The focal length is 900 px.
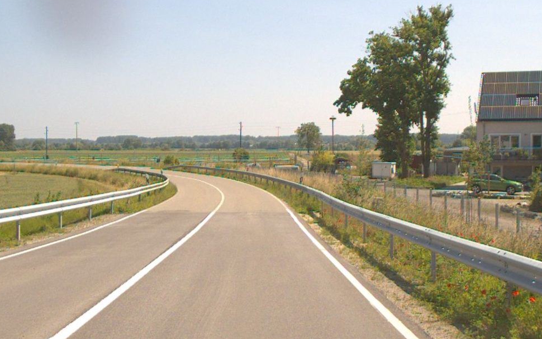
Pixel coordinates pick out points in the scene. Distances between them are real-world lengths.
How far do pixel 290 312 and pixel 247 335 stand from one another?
5.12ft

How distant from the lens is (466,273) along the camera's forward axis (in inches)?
470

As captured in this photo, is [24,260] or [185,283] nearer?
[185,283]

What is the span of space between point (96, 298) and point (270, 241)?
10.0 metres

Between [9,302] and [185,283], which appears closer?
[9,302]

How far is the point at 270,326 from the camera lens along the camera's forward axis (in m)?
9.20

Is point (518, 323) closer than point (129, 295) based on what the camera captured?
Yes

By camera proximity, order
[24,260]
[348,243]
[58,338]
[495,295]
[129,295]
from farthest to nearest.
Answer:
[348,243]
[24,260]
[129,295]
[495,295]
[58,338]

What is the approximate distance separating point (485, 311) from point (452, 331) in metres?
0.80

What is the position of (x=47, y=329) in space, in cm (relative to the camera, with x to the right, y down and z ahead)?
(-214, 146, 858)

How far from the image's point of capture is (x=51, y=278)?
13.2 metres

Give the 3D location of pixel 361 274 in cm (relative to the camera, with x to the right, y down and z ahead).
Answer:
(143, 159, 1441)

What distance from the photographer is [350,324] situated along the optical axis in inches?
373

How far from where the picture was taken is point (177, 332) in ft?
28.9

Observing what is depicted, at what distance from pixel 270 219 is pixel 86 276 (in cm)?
1669

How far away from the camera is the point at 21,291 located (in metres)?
11.7

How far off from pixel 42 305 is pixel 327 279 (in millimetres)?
4656

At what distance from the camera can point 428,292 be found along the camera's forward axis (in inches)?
471

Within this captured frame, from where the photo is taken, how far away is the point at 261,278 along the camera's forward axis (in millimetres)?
13460

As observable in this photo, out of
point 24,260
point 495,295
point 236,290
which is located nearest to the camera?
point 495,295

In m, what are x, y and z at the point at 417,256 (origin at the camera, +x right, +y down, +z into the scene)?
(2.64, 1.49, 16.41)

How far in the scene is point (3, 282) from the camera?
1285cm

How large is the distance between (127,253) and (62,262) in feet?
6.12
